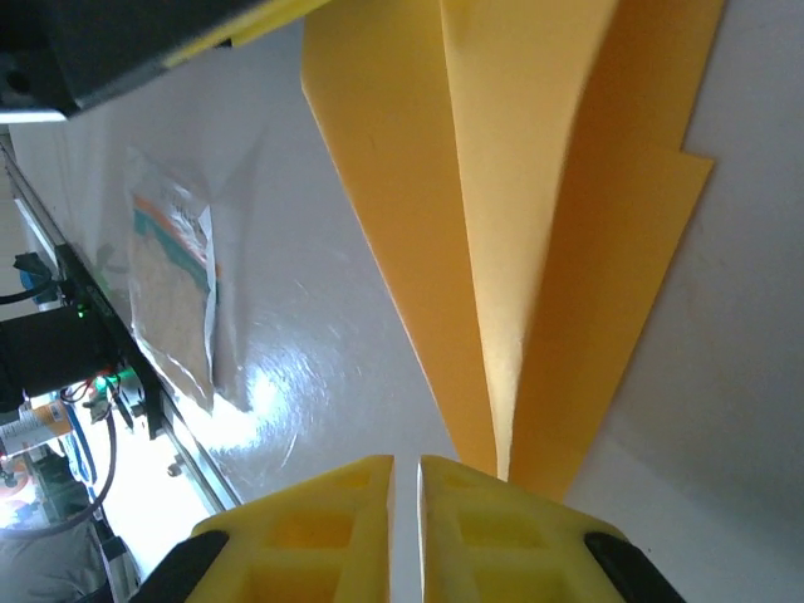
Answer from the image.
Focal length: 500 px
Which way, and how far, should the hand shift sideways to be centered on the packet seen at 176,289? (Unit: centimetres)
11.3 centimetres left
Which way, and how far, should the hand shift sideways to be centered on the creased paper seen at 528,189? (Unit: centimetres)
2.2 centimetres right
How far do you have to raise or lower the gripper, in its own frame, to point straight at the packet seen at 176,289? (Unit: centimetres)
3.2 centimetres down
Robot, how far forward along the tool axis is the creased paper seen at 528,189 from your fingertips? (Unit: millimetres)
23 millimetres
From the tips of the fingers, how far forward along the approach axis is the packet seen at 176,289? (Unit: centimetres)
15.0 centimetres
